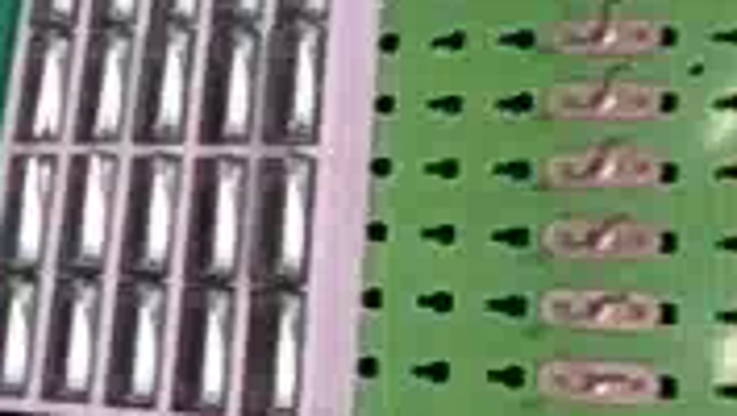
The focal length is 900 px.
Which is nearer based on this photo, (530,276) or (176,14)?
(176,14)

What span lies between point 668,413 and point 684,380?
2.4cm

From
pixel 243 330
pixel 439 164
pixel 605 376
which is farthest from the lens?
pixel 439 164

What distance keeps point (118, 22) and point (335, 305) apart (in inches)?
8.84

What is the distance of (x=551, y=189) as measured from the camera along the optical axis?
65.0cm

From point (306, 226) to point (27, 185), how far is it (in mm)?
182

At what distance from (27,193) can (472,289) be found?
308mm

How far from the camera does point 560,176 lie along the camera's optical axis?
651mm

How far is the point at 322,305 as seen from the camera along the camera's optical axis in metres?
0.524

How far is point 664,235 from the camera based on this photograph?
650mm

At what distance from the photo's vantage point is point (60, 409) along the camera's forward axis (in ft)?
1.650

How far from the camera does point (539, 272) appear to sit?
0.637 meters

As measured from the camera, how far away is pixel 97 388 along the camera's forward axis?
0.503 metres

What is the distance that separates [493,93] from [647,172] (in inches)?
4.75

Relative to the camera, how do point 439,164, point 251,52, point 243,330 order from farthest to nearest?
point 439,164 → point 251,52 → point 243,330

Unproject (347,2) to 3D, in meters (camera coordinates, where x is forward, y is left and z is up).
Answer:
(0.577, 0.015, 0.131)

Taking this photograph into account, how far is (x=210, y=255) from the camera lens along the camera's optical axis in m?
0.519

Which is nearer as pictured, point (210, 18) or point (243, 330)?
point (243, 330)

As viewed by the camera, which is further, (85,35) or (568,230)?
(568,230)

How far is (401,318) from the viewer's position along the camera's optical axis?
64.3 cm

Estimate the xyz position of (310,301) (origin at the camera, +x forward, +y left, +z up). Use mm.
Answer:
(501, 33, -52)

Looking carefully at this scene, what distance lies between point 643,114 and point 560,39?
81 millimetres

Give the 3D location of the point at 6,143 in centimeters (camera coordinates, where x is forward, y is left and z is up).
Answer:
(55.5, 23.1, 4.1)
